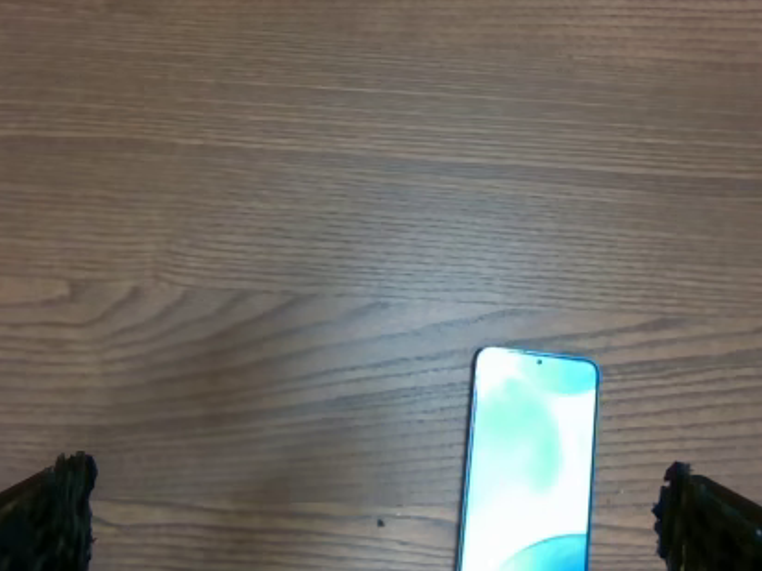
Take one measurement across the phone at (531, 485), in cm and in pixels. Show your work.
Real size ≈ 7.4 cm
Edge pixels: (465, 482), (591, 489)
Size in pixels = √((591 - 465)² + (489 - 482)²) = 126 px
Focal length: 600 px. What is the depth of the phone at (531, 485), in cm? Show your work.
Depth = focal length · real size / size in pixels = 600 · 7.4 / 126 = 35.2 cm
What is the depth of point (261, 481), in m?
0.340
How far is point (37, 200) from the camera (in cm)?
35.3
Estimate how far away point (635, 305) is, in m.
0.376
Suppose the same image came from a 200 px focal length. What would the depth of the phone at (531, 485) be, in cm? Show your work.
Depth = focal length · real size / size in pixels = 200 · 7.4 / 126 = 11.7 cm
